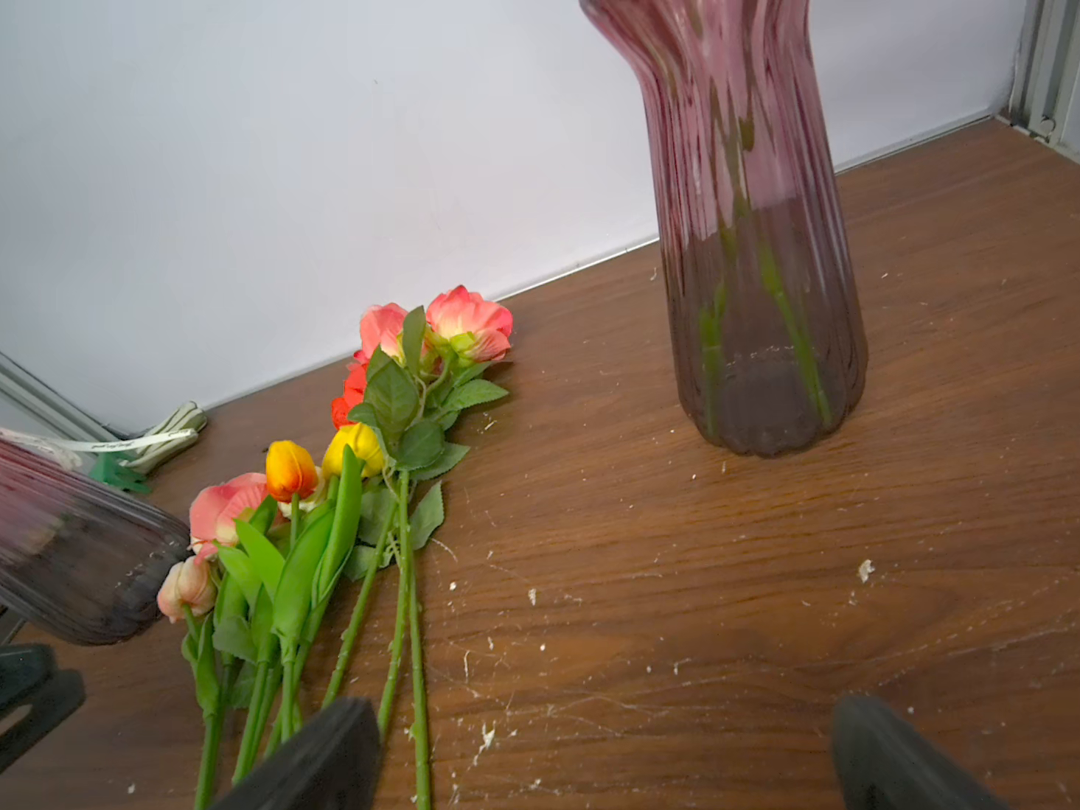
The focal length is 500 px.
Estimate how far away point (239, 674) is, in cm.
32.2
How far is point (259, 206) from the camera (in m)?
0.521
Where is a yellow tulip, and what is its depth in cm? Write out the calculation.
Pixel: (292, 477)
Edges: (279, 441), (296, 494)
Size in pixels = √((296 - 279)² + (494 - 441)²) = 56 px
Actual size ≈ 4.3 cm
Distance = focal length × actual size / size in pixels = 500 × 4.3 / 56 = 38.4 cm
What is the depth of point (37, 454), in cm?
35.6
